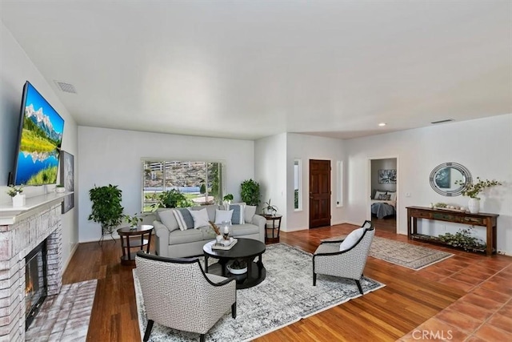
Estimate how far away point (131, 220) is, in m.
4.410
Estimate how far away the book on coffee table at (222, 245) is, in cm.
353.5
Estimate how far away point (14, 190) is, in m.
1.750
